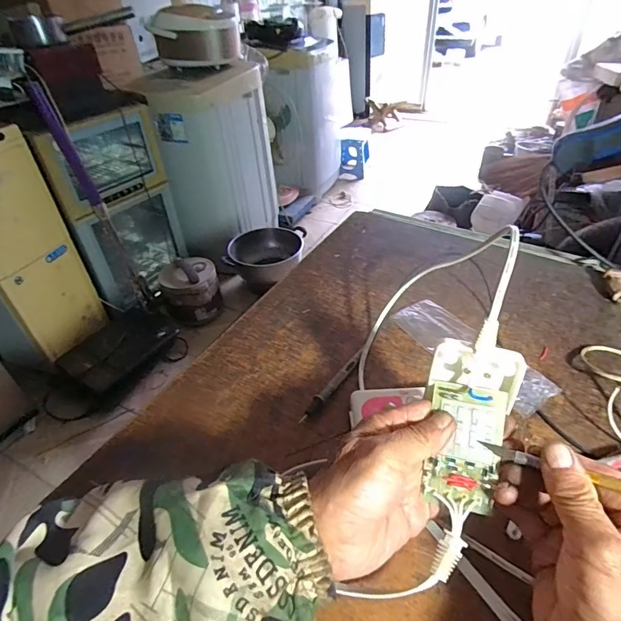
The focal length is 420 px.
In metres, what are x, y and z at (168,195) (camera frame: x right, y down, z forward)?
(-0.549, -0.446, 1.609)

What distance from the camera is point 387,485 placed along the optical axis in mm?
255

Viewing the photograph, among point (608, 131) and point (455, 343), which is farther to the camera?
point (608, 131)

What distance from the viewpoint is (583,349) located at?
45.5 cm

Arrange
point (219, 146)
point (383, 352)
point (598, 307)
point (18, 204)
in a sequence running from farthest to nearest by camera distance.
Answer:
point (219, 146), point (18, 204), point (598, 307), point (383, 352)

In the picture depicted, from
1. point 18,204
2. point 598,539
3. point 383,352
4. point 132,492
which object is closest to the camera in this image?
point 598,539

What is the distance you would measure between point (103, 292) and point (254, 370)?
1268 millimetres

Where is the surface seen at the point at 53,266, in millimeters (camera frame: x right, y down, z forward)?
(-798, -136, 1291)

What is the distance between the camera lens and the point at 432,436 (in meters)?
0.279

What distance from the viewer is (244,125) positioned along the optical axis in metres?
1.703

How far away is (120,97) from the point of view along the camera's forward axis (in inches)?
52.32

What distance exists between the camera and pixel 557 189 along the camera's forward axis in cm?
179.0

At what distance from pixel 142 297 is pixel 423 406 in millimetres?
1537

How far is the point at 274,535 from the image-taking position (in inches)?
9.42

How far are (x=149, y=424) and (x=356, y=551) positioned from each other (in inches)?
9.04

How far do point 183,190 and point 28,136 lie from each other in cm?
58.2

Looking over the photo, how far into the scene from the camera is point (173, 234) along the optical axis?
1683 millimetres

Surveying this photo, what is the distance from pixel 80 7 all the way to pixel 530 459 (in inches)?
75.16

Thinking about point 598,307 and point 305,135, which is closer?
point 598,307

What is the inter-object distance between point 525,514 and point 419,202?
8.570ft

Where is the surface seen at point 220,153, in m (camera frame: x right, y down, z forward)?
(-0.353, -0.614, 1.632)

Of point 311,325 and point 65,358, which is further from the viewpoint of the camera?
point 65,358

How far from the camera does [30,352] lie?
1279mm
